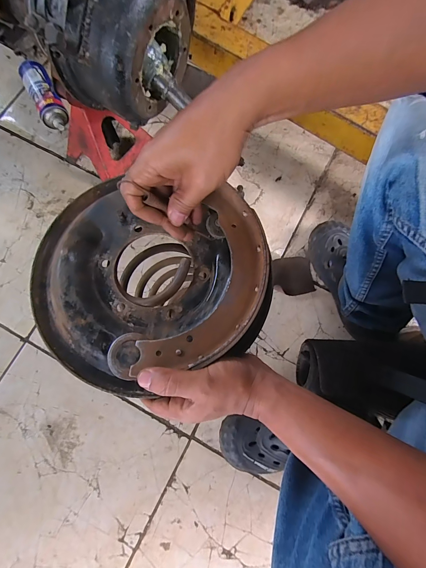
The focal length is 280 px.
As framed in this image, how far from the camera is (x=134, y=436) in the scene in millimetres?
559

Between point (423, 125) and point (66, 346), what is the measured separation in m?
0.420

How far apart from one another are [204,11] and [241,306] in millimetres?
673

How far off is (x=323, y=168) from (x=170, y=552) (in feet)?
2.896

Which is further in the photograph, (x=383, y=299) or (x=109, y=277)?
(x=383, y=299)

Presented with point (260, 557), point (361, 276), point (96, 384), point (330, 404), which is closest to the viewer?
point (330, 404)

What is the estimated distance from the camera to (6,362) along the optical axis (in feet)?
1.955

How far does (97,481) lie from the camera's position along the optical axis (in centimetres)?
54.5

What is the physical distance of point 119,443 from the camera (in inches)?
21.89

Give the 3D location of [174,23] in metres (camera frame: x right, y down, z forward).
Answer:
(-0.050, -0.337, 0.366)

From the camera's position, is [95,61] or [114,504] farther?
[114,504]

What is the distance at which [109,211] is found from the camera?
0.346 m

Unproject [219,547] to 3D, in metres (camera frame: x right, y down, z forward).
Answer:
(0.012, 0.489, 0.525)

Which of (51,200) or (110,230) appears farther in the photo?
(51,200)

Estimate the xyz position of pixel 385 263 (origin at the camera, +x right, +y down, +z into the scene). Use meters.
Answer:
(0.248, -0.030, 0.408)

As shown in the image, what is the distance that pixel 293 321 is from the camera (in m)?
0.623

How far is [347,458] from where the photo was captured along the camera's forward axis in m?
0.218

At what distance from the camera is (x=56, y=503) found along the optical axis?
1.761 ft

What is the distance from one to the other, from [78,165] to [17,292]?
1.096 feet

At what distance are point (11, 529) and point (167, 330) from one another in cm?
56.4

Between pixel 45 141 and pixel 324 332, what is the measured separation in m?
0.819

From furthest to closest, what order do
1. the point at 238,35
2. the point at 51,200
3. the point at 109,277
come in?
the point at 51,200 → the point at 238,35 → the point at 109,277

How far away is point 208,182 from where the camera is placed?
236mm
